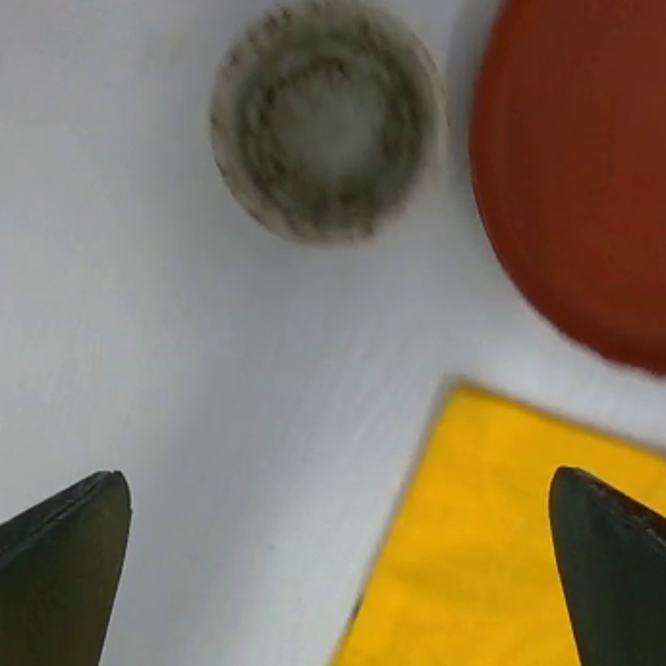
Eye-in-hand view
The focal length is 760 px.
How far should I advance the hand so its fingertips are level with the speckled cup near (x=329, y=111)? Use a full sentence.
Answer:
The remaining forward travel before the fingers are even with the speckled cup near (x=329, y=111) is 6.3 inches.
